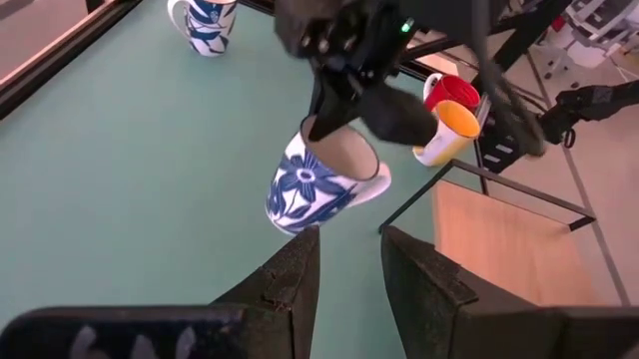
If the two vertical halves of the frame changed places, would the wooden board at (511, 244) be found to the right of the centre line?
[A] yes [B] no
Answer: [B] no
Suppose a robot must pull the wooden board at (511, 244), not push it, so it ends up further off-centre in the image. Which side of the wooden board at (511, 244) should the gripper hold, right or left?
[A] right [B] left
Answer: [A] right
